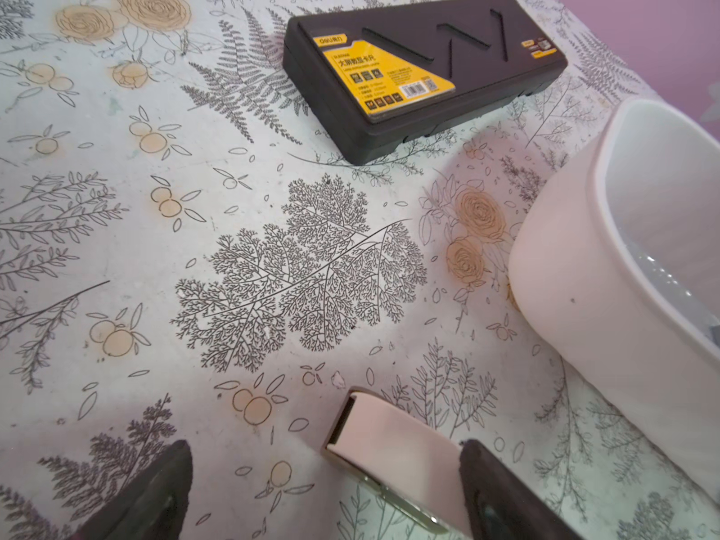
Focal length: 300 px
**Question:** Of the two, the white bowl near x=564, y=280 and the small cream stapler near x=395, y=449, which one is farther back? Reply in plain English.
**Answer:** The white bowl is farther.

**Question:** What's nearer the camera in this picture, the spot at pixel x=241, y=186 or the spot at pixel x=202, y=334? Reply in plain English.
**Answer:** The spot at pixel x=202, y=334 is closer to the camera.

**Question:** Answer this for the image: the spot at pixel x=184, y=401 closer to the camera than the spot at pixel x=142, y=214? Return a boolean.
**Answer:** True

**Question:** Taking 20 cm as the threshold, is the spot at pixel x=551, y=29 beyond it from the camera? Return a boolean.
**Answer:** True

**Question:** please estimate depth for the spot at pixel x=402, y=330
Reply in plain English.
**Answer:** Its depth is about 15.8 cm.

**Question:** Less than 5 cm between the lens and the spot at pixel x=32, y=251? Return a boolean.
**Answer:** False

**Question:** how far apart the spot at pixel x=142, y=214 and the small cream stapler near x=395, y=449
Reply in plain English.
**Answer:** Estimated: 14.1 cm.

